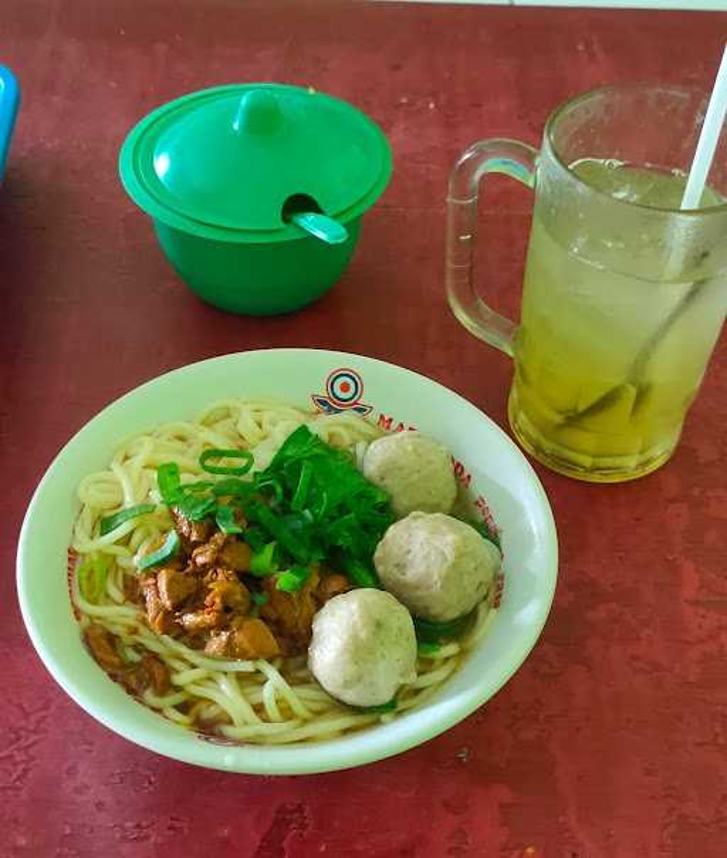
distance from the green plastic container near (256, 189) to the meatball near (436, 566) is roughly 18.9 centimetres
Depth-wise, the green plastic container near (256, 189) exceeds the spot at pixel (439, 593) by 9.1 centimetres.
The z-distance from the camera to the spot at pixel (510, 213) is 73.1 centimetres.
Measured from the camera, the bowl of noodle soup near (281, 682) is 52.9 centimetres away.
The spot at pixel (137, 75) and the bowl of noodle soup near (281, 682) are 41.2 centimetres apart.
